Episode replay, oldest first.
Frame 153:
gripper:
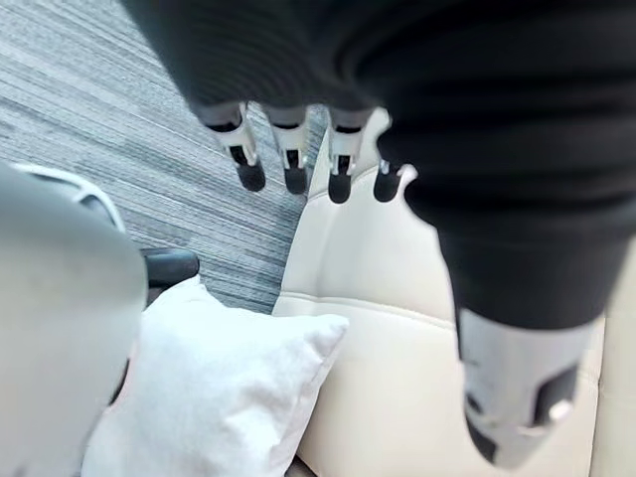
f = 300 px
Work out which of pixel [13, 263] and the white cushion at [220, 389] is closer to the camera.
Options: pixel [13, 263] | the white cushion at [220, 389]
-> pixel [13, 263]
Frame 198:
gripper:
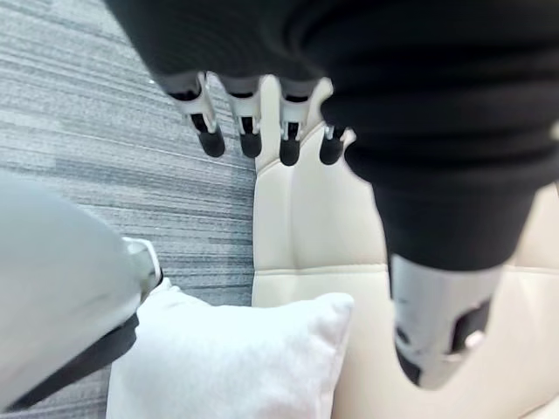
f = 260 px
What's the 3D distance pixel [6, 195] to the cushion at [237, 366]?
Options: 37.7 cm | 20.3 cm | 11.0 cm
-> 20.3 cm
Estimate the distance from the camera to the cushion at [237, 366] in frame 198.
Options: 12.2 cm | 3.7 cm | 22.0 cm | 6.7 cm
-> 22.0 cm
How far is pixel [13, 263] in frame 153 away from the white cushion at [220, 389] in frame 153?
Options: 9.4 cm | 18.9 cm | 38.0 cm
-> 18.9 cm
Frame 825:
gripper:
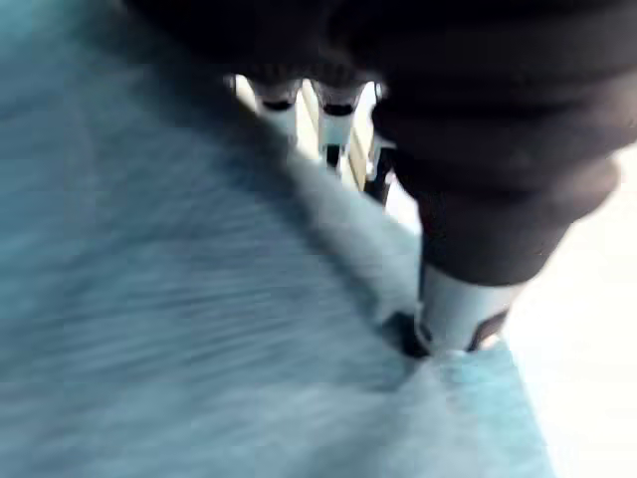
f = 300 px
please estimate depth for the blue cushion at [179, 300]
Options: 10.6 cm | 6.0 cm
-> 6.0 cm
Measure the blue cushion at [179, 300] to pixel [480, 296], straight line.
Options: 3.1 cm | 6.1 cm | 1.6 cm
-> 6.1 cm
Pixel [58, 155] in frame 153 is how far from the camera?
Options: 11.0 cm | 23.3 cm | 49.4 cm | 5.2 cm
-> 49.4 cm
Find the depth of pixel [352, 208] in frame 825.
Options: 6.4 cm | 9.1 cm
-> 9.1 cm
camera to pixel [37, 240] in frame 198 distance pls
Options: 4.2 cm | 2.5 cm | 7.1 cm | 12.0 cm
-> 7.1 cm
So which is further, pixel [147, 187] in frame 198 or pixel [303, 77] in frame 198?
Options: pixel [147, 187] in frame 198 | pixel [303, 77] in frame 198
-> pixel [147, 187] in frame 198
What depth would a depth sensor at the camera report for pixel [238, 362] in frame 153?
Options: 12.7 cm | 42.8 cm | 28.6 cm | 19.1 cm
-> 28.6 cm
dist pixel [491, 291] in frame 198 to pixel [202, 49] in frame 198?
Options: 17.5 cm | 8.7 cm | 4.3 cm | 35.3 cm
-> 8.7 cm
